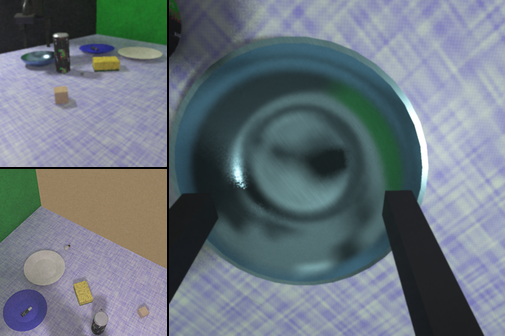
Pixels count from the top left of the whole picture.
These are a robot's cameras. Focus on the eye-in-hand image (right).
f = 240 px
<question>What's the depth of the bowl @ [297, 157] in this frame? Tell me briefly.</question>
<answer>From the lens, the bowl @ [297, 157] is about 16.7 centimetres away.</answer>
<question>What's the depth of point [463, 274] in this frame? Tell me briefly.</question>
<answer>From the lens, point [463, 274] is about 19.6 centimetres away.</answer>
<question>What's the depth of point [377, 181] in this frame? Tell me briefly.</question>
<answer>From the lens, point [377, 181] is about 16.5 centimetres away.</answer>
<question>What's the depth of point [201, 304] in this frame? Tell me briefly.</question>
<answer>From the lens, point [201, 304] is about 20.4 centimetres away.</answer>
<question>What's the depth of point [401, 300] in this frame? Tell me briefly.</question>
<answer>From the lens, point [401, 300] is about 20.3 centimetres away.</answer>
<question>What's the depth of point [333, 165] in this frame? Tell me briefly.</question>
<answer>From the lens, point [333, 165] is about 16.8 centimetres away.</answer>
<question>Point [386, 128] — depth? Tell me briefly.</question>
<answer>The range from the camera to point [386, 128] is 15.0 centimetres.</answer>
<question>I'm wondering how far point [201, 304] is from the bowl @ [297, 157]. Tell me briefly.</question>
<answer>Measured in 3D, the distance from the bowl @ [297, 157] to point [201, 304] is 15.8 centimetres.</answer>
